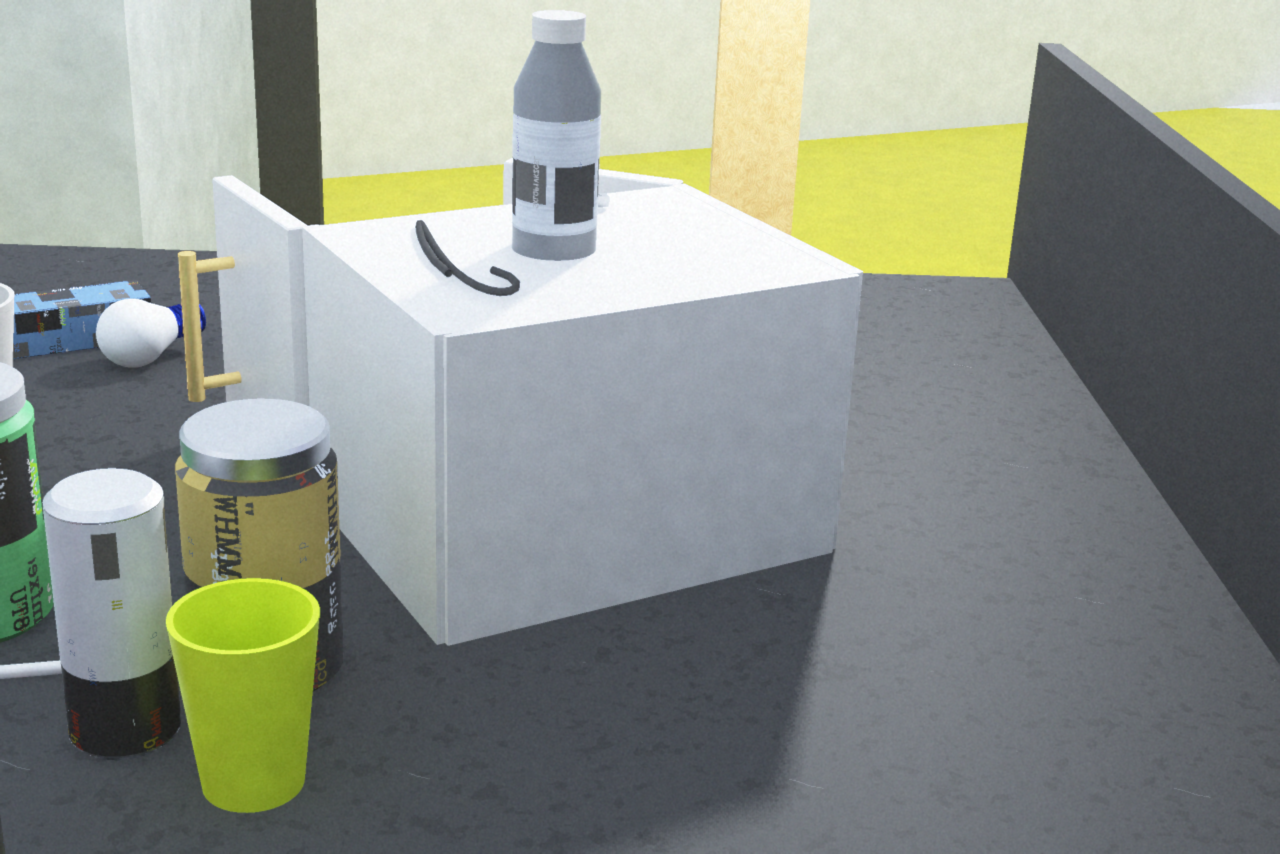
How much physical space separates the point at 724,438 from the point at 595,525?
9.1 cm

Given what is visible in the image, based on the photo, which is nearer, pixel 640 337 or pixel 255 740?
pixel 255 740

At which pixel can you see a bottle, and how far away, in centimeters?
(556, 143), 93.3 centimeters

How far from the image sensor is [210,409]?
2.761 ft

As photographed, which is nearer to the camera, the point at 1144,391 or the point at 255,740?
the point at 255,740

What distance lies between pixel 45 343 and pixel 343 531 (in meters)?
0.387

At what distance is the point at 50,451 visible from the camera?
1118 mm

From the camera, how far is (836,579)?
1000 millimetres

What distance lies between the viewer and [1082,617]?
38.20 inches

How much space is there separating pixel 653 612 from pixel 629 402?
12.8 cm

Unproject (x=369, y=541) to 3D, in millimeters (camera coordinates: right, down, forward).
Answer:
(-160, 68, 986)

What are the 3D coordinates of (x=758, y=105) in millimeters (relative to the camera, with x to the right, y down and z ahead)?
(141, -383, 1985)

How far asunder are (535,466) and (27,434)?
26.6 cm

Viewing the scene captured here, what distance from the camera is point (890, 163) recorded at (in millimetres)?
4575

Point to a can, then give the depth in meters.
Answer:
(113,612), 0.767 meters

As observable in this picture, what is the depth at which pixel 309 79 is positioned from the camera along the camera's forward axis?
3.435m

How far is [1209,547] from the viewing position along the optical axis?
1.039m

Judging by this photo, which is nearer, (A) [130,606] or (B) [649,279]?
(A) [130,606]

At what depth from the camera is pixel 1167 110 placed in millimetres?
5337
